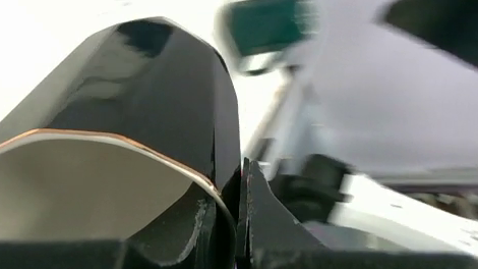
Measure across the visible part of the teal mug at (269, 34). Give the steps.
Physical size ≈ 12.8 cm
Opposite edges: (226, 41), (313, 27)
Apparent size = √((313 − 226)² + (41 − 27)²) = 88 px
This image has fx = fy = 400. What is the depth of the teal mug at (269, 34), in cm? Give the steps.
Depth = focal length × physical size ÷ apparent size = 400 × 12.8 ÷ 88 = 58.2 cm
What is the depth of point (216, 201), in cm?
9.7
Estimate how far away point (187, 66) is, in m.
0.14
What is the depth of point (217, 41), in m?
0.58
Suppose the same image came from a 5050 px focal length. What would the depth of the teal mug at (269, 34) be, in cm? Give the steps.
Depth = focal length × physical size ÷ apparent size = 5050 × 12.8 ÷ 88 = 734.5 cm
